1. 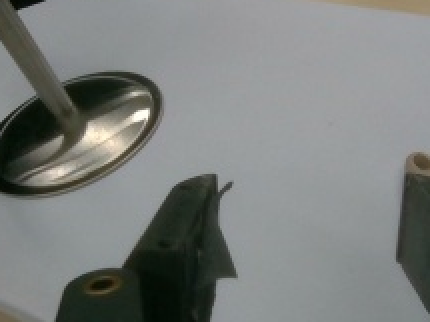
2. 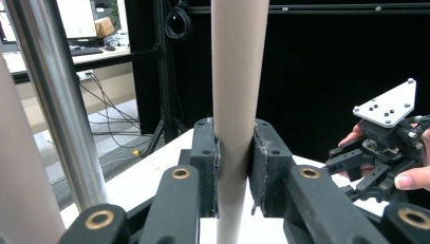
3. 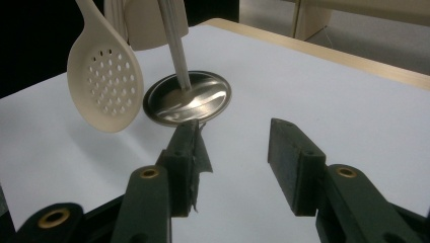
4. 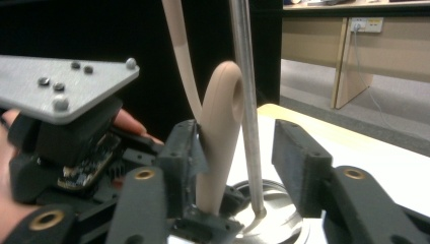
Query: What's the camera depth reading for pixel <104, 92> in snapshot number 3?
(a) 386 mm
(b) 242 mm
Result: (b) 242 mm
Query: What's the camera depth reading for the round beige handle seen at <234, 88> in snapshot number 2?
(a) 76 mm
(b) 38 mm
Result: (a) 76 mm
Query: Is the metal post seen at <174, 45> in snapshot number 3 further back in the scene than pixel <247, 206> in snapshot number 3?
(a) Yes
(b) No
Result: (a) Yes
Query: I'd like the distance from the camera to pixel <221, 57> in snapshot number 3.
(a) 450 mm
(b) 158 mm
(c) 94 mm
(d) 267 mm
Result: (a) 450 mm
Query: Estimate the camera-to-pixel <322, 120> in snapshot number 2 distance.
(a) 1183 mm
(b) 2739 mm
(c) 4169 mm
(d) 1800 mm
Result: (a) 1183 mm
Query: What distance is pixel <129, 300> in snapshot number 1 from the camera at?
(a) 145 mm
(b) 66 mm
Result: (b) 66 mm
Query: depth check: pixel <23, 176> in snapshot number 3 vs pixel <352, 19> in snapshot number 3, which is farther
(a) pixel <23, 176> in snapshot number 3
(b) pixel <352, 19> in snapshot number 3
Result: (b) pixel <352, 19> in snapshot number 3
